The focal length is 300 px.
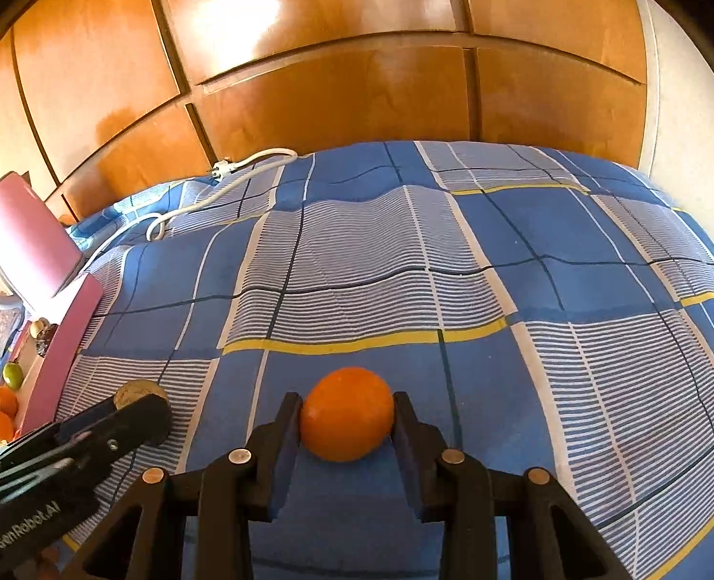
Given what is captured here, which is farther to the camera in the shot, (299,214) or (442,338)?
(299,214)

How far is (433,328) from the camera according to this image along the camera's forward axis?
0.148m

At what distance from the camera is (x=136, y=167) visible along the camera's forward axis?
1.209 feet

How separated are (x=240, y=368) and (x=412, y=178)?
0.219 meters

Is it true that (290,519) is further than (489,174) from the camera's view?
No

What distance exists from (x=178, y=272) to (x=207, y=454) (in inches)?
6.90

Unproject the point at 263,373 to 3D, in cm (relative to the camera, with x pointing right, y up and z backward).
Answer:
(-5.0, -4.4, -14.6)

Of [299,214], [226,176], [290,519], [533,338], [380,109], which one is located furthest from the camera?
[226,176]

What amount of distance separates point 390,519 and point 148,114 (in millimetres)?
546

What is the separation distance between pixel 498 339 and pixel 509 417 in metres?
0.043

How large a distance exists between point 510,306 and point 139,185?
55.8cm

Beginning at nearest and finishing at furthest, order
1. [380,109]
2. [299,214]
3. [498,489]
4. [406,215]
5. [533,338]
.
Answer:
[498,489] → [533,338] → [406,215] → [299,214] → [380,109]

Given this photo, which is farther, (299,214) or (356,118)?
(356,118)

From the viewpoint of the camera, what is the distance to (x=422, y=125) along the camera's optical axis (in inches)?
14.27

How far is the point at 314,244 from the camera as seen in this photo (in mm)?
225

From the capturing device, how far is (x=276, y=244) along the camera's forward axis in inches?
9.16

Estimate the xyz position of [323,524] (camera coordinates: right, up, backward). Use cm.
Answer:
(-1.2, -8.9, -8.6)

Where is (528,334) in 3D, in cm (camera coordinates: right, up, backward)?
(8.8, -2.1, -13.2)

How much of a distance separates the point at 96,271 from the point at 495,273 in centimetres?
43.4

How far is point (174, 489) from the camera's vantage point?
0.057 meters

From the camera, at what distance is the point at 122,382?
0.154 metres

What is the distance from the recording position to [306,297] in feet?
0.604

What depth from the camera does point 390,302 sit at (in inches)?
6.53
